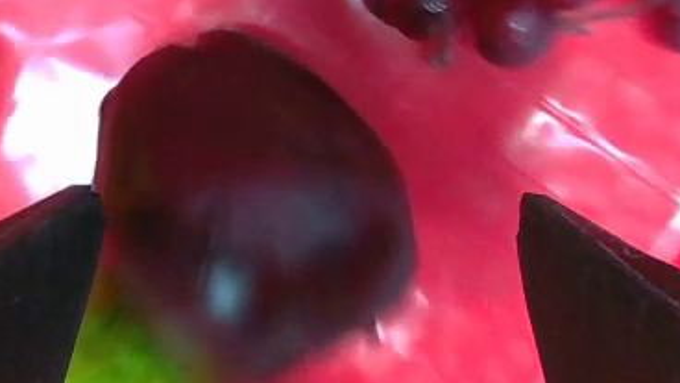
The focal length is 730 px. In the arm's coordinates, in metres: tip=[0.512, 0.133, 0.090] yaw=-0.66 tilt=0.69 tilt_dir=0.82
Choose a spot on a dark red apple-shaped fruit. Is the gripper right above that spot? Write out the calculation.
Dark red apple-shaped fruit: pixel (259, 228)
Where the gripper would land: (308, 207)
Offset right in the picture ≈ -0.010 m
Offset up in the picture ≈ -0.002 m
Picture right, in the arm's axes = (cos(yaw), sin(yaw)) = (cos(-0.66), sin(-0.66)) = (0.790, -0.613)
Picture up, in the arm's axes = (-sin(yaw), cos(yaw)) = (0.613, 0.790)
Move = offset right × picture right + offset up × picture up = -0.010 × (0.790, -0.613) + (-0.002) × (0.613, 0.790) = (-0.009, 0.005) m
New position = tip + move = (0.512, 0.133) + (-0.009, 0.005) = (0.503, 0.138) m
Distance to move = √((-0.009)² + 0.005²) = 0.010 m
Lined up (within 0.02 m)? 0.010 < 0.02, so yes
